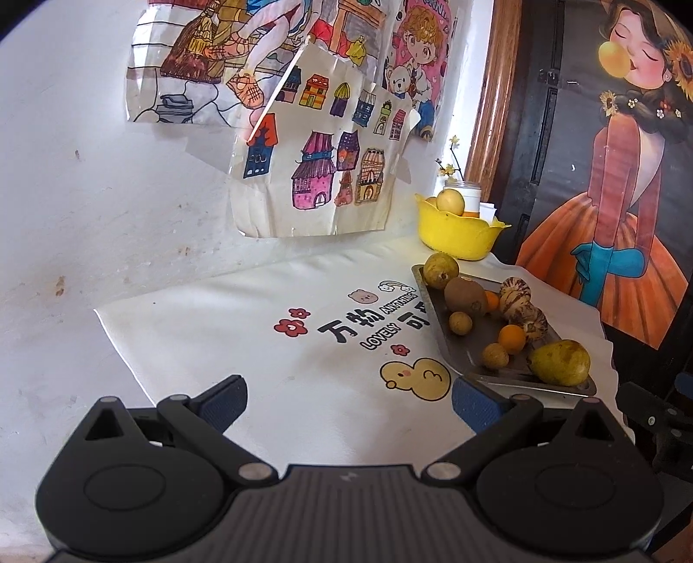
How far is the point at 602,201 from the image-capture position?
68.2cm

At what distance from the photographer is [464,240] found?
23.54 inches

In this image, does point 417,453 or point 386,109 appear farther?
point 386,109

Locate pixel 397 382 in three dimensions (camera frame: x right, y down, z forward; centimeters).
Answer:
(4.1, 6.8, 25.8)

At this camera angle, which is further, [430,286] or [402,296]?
[430,286]

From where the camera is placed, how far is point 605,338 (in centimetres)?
44.4

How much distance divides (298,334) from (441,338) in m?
0.14

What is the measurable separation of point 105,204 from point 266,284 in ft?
0.68

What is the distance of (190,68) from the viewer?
22.2cm

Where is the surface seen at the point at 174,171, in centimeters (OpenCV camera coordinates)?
(-17.5, -12.9, 27.0)

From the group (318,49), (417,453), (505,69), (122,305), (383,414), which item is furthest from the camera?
(505,69)

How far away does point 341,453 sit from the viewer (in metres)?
0.18

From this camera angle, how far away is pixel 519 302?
391mm

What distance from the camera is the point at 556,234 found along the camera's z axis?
2.621ft

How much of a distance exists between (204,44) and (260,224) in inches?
8.74

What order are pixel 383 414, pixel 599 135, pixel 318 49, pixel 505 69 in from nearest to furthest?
pixel 383 414
pixel 318 49
pixel 505 69
pixel 599 135

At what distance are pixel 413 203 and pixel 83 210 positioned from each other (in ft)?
2.12

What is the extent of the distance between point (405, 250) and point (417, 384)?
41.3 centimetres

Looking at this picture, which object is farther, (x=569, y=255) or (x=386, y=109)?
(x=569, y=255)

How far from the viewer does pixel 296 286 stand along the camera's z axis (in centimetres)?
38.5

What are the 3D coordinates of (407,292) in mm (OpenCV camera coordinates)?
(81, -11, 438)

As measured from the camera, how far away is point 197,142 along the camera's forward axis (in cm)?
27.5

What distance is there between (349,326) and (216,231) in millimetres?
188
